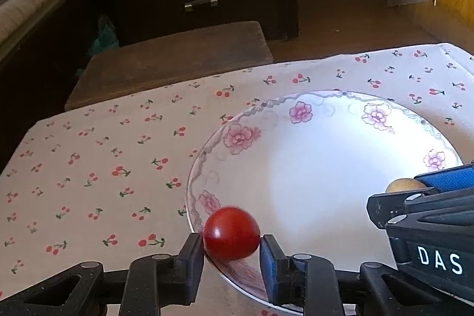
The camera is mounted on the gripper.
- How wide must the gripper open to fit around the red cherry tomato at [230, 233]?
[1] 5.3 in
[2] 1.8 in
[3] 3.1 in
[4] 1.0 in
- 4
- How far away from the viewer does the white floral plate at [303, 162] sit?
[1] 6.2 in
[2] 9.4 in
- 2
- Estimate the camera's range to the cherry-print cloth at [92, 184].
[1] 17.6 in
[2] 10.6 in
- 2
